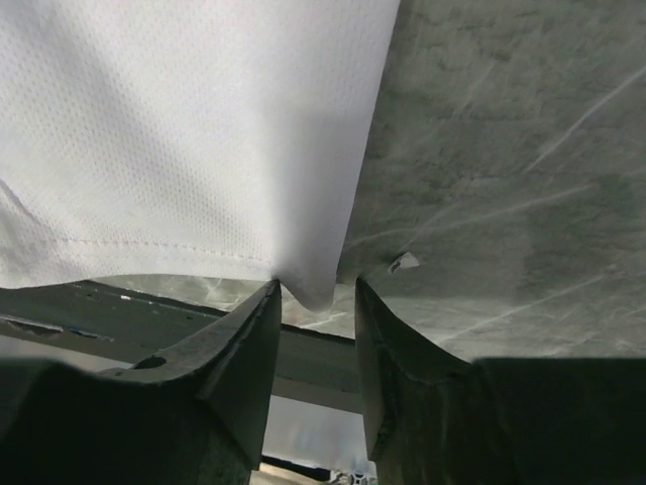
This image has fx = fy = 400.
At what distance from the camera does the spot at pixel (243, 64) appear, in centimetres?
The camera sees the spot at pixel (243, 64) at a depth of 8.0 centimetres.
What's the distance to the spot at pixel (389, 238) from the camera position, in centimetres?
Measured from the camera, the spot at pixel (389, 238) is 12.3 centimetres away.
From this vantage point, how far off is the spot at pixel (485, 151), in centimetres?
The distance between the camera and the spot at pixel (485, 151) comes out to 9.0 centimetres.
